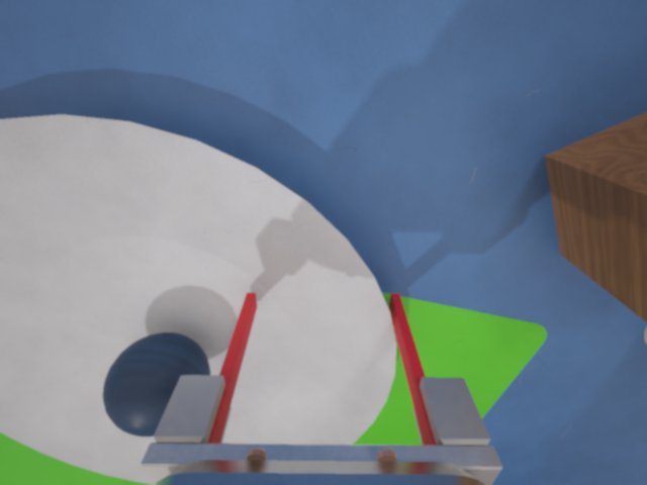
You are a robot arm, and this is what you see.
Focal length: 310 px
viewer distance to the plate at (178, 264): 14.5cm
pixel (504, 14) vs pixel (408, 224) farther: Pixel (408, 224)
the ball at (150, 380) depth from viewpoint: 13.1cm
range to pixel (406, 107): 11.6cm
camera proximity pixel (212, 17) vs pixel (321, 205): Pixel (212, 17)
pixel (312, 179) depth estimate: 13.0cm
